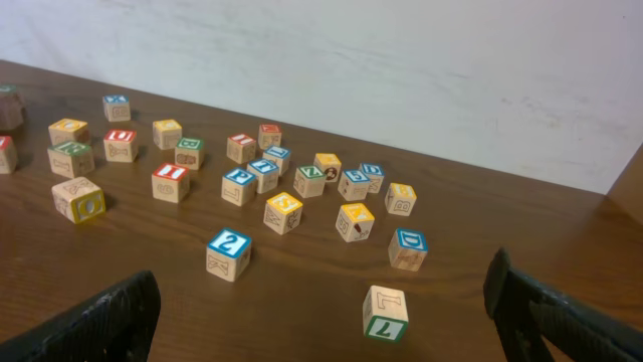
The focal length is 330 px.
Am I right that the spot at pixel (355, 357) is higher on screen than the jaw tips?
no
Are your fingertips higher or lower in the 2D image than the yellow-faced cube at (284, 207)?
lower
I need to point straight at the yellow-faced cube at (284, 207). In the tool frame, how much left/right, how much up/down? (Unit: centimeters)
left by 3.7cm, down by 10.1cm
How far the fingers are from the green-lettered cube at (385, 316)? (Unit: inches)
around 7.5in
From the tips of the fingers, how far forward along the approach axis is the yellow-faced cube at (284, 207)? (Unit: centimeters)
around 23.3cm
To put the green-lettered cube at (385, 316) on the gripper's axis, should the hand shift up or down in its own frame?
down
